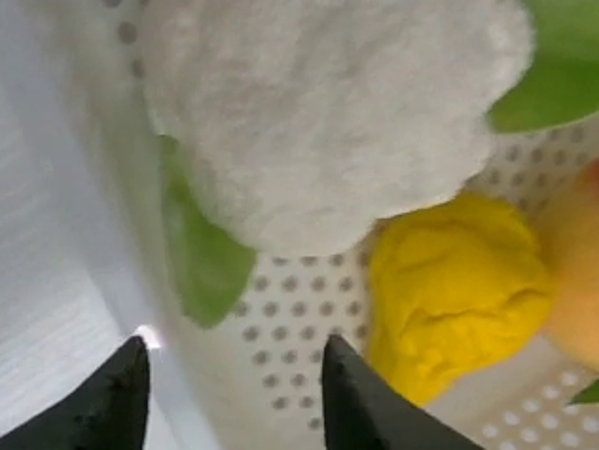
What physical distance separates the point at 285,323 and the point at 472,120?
116mm

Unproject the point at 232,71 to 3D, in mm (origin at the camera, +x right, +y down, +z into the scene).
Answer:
(-17, -39, 189)

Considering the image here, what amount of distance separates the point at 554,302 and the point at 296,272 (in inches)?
3.69

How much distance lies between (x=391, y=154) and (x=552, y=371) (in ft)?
0.594

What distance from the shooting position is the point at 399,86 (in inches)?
7.55

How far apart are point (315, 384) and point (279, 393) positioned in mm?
15

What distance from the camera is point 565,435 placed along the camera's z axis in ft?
1.024

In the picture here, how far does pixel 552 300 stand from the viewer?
0.869 feet

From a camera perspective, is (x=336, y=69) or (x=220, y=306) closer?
(x=336, y=69)

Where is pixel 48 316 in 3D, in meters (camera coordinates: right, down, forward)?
(-0.089, 0.032, 0.254)

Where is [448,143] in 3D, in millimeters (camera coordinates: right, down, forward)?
(39, -21, 200)

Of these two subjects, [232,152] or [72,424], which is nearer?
[72,424]

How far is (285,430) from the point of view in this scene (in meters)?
0.302

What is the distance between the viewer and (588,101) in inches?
8.85

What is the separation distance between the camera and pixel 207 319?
0.760 feet

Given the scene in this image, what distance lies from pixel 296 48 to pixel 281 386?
0.495ft

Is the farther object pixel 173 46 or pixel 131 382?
pixel 173 46

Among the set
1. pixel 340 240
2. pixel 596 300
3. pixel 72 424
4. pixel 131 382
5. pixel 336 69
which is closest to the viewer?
pixel 72 424

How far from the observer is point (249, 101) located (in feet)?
0.621

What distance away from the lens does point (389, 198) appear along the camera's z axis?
0.670 feet

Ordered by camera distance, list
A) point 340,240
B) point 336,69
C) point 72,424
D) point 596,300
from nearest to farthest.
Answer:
point 72,424 → point 336,69 → point 340,240 → point 596,300

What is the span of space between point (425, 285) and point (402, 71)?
0.090 metres

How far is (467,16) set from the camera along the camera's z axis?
19.7cm
